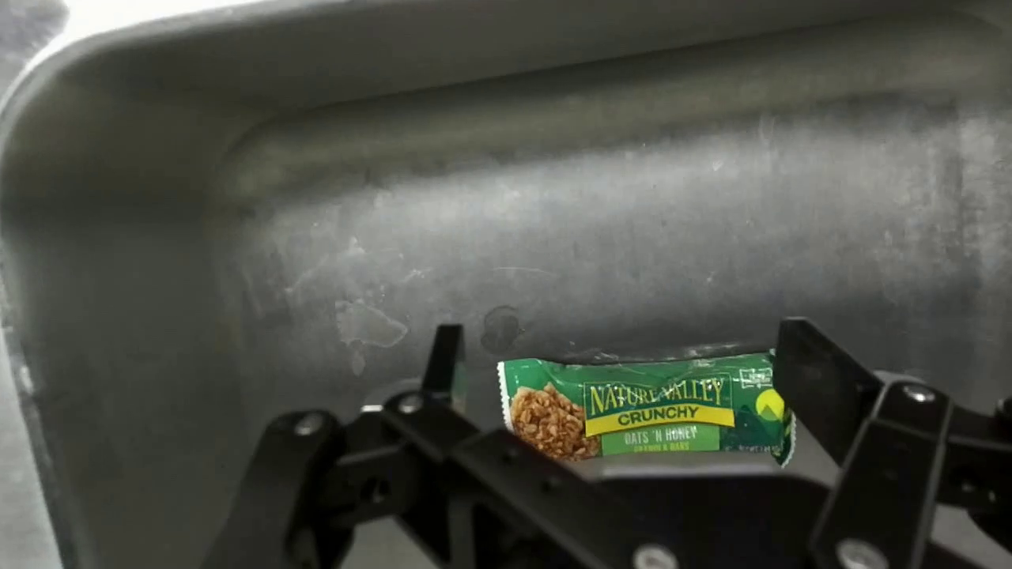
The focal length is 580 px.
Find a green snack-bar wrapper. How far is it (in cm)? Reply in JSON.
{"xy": [588, 412], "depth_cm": 25.9}
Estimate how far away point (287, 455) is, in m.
0.099
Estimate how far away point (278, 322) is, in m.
0.280
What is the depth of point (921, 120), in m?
0.252
